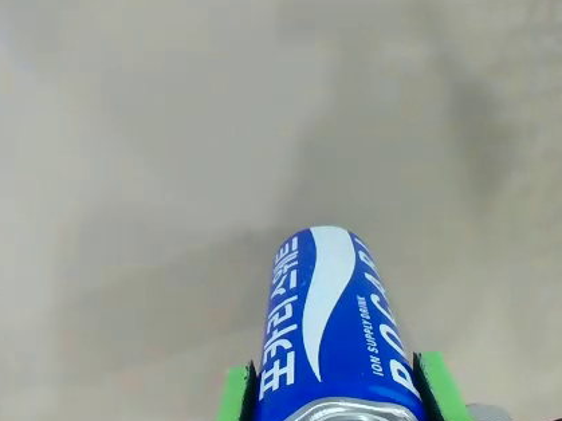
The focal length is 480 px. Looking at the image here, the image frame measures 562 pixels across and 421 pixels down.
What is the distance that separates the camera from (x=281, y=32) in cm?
23.8

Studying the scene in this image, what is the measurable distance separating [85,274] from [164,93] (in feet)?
0.38

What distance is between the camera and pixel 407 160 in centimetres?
24.9

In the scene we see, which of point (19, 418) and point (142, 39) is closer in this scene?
point (142, 39)

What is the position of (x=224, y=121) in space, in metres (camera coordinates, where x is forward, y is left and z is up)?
(0.249, 0.030, 0.047)

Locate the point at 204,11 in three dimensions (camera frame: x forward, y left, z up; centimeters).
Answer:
(23.7, 4.1, 10.4)

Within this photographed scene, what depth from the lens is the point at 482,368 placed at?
0.898 ft

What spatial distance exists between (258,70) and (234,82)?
0.045 feet

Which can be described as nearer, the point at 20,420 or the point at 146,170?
the point at 146,170

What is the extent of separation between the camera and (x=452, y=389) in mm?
113

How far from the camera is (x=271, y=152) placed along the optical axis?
252mm

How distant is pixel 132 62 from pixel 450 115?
0.561 feet

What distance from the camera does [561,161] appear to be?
244mm

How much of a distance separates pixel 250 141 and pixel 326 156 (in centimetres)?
4.1

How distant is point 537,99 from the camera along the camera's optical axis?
23.8 centimetres

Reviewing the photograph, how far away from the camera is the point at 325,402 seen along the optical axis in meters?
0.11

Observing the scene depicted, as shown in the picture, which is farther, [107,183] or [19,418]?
[19,418]
